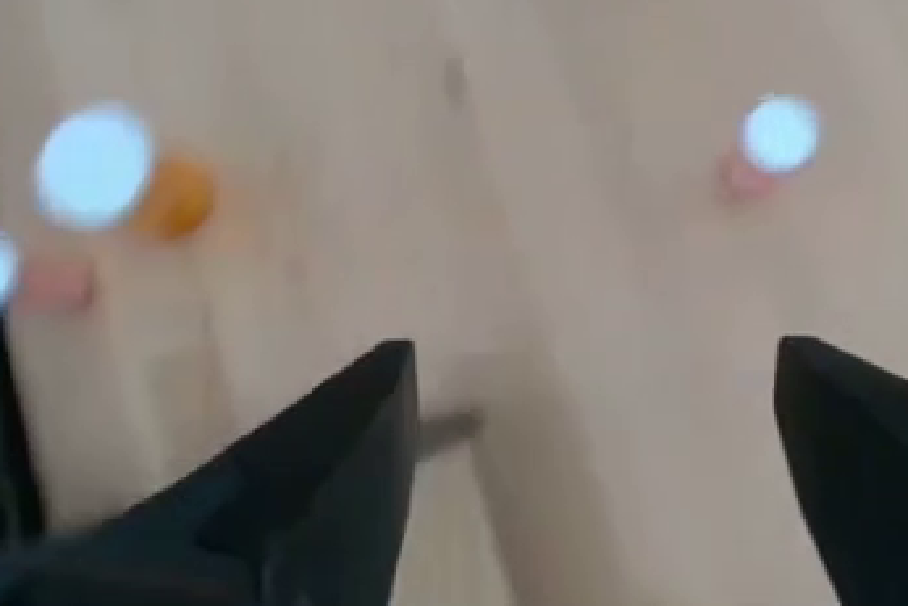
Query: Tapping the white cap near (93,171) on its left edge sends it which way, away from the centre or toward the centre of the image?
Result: toward the centre
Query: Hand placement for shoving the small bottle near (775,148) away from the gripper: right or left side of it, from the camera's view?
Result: left
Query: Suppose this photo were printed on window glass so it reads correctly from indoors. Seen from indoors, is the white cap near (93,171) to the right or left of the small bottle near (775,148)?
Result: left
